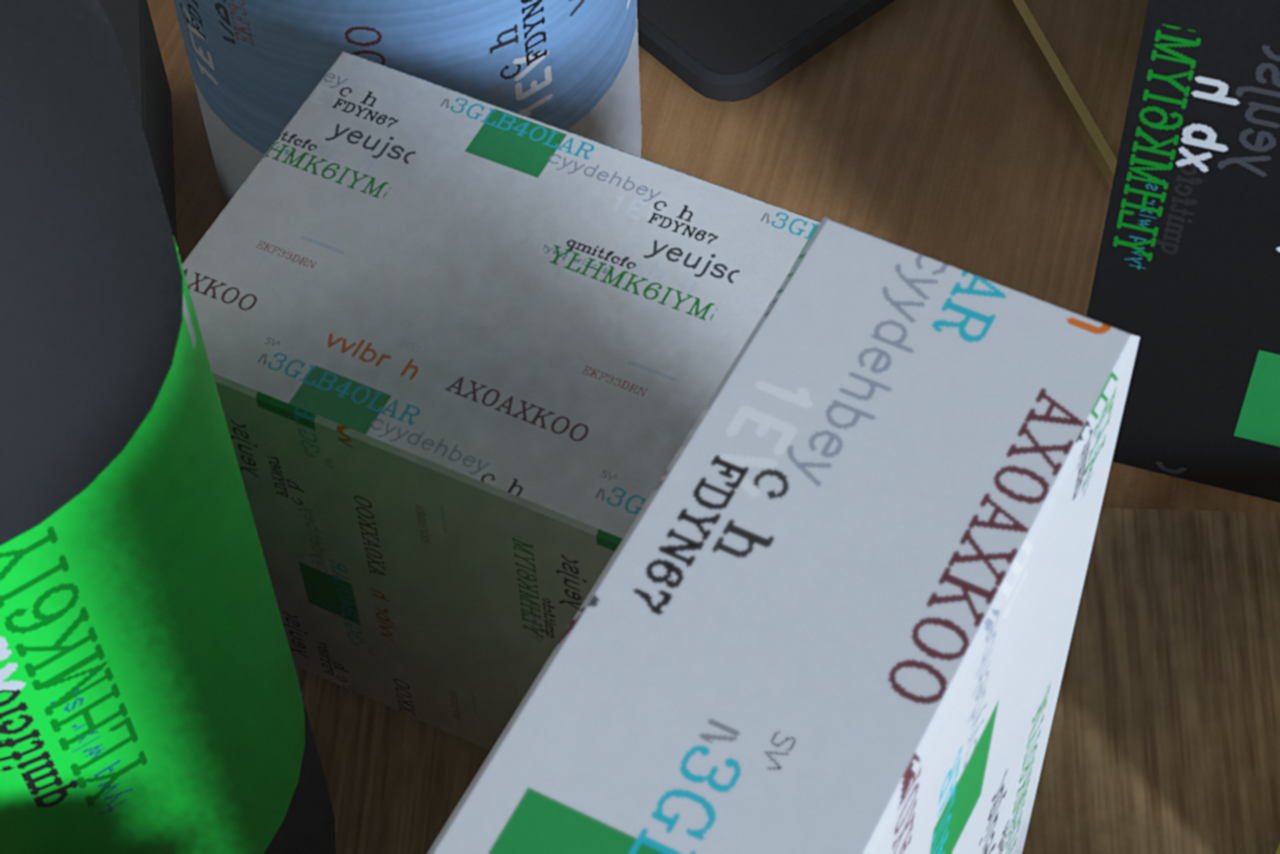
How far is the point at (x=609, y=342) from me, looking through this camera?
Approx. 38.0 cm.
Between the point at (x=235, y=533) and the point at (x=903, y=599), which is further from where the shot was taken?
The point at (x=235, y=533).
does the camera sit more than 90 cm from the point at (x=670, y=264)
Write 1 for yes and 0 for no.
0
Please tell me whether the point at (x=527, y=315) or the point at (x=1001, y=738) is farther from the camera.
The point at (x=527, y=315).
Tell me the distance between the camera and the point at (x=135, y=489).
Approx. 30.2 cm.
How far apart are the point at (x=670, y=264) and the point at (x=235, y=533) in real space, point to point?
Approx. 8.6 cm.
